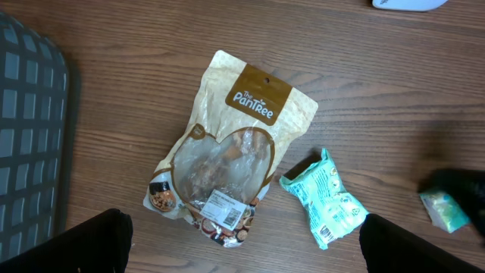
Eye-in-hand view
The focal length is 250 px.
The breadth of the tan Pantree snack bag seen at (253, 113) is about 0.13 metres.
